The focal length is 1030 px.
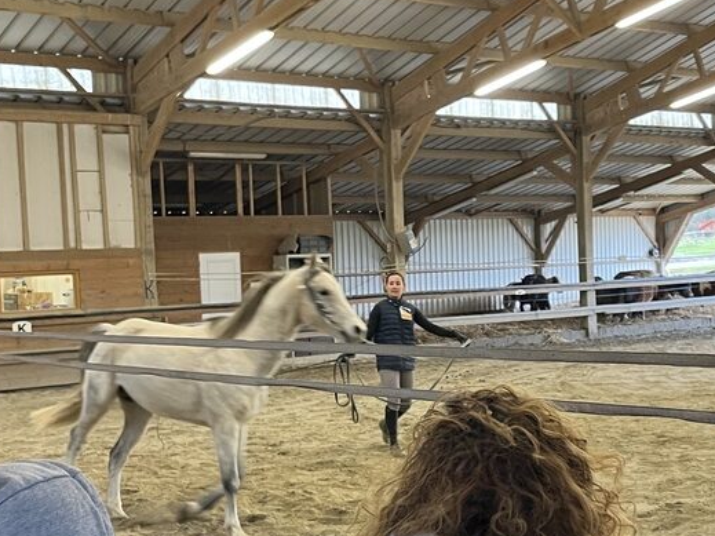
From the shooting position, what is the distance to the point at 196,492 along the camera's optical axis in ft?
21.9

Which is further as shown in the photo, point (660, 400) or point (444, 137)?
point (444, 137)

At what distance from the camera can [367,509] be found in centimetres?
165

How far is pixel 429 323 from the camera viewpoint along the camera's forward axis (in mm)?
7650

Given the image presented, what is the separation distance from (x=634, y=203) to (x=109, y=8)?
53.0 feet

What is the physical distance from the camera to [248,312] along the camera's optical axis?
6181 mm

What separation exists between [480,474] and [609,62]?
17.1 m

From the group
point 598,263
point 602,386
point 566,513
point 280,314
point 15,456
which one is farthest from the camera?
point 598,263

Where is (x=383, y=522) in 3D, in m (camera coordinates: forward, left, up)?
(1.35, -0.03, -0.34)

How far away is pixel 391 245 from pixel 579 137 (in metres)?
4.85

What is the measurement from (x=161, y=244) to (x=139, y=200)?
2783 mm

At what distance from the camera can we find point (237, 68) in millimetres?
15430

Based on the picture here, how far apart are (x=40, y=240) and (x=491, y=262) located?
1197 cm

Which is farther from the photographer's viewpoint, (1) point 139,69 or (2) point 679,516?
(1) point 139,69

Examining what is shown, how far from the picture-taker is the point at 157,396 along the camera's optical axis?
6.21 metres

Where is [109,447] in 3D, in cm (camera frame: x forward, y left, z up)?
(855, 202, -147)

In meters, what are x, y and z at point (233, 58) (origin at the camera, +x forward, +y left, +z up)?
(12.62, 1.45, 2.47)

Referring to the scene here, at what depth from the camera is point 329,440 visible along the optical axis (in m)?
8.26

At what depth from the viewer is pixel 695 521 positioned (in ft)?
16.2

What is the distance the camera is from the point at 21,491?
112cm

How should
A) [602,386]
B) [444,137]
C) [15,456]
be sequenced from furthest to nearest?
[444,137] → [602,386] → [15,456]

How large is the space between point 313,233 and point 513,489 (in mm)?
18179

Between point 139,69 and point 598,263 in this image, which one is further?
point 598,263
